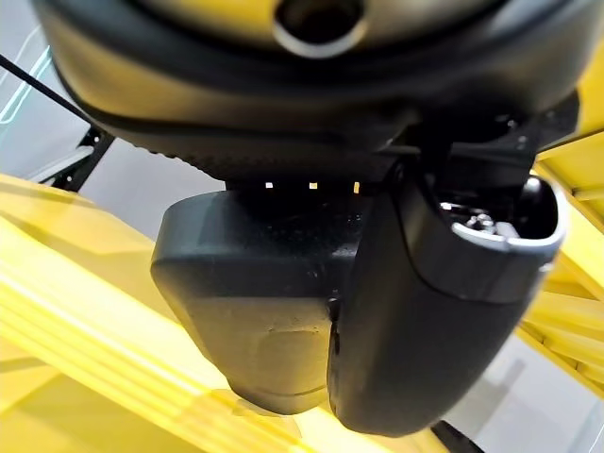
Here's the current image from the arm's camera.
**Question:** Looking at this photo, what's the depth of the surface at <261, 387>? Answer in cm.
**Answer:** 14.7 cm

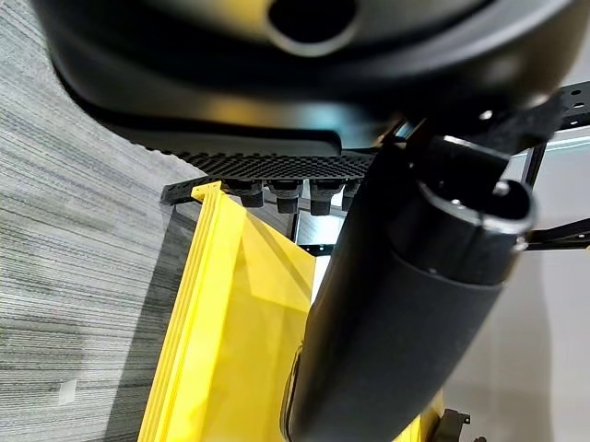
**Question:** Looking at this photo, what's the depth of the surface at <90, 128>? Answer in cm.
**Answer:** 54.4 cm

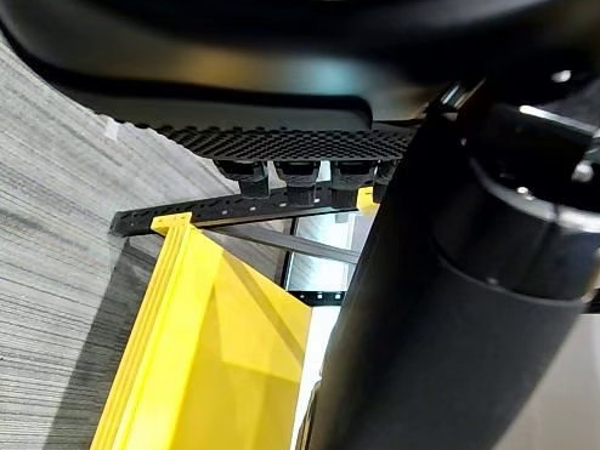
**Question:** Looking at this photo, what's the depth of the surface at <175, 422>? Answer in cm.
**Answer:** 54.5 cm

